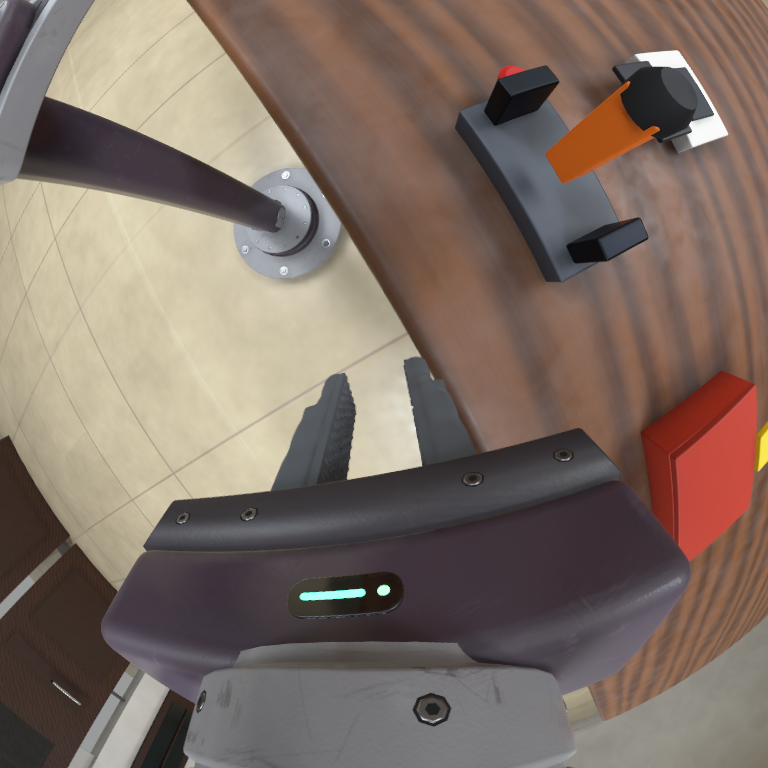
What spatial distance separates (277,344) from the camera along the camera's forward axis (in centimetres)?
109.2

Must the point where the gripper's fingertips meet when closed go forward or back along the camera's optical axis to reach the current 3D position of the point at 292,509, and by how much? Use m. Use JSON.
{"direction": "back", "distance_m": 0.116}

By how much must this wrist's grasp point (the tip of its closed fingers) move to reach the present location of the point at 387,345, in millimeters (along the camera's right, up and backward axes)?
(14, 122, -881)

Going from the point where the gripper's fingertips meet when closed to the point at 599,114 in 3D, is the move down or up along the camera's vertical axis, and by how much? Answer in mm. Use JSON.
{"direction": "up", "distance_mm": 115}

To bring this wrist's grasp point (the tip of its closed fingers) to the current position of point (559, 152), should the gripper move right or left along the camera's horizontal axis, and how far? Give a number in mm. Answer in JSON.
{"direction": "right", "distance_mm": 99}

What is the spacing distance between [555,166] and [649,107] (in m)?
0.094

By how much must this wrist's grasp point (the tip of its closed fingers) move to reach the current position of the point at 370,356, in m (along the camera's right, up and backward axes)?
(-0.040, 0.088, -0.895)

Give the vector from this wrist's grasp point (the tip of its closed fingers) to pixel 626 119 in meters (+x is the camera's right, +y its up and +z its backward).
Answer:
(0.097, 0.104, 0.106)

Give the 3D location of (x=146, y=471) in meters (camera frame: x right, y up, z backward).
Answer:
(-1.133, -0.418, -1.316)

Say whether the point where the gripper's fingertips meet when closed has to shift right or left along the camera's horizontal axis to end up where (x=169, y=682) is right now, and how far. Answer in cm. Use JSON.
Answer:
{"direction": "left", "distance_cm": 4.4}

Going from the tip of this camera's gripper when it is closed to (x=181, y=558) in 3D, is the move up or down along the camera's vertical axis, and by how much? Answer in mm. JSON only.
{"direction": "down", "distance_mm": 36}

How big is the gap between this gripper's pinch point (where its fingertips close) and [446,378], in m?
0.093

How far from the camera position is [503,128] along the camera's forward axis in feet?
0.579

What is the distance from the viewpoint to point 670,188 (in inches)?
7.62

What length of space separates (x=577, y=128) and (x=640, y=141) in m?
0.037

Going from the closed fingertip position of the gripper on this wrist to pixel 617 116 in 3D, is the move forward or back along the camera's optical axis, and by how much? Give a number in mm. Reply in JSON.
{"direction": "back", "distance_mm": 103}

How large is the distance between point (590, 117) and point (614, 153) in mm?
19

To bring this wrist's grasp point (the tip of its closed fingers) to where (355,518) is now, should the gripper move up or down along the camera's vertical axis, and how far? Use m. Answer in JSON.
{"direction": "down", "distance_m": 0.026}

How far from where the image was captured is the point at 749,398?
0.186 meters

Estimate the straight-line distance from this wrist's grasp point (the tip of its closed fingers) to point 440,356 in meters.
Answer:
0.087
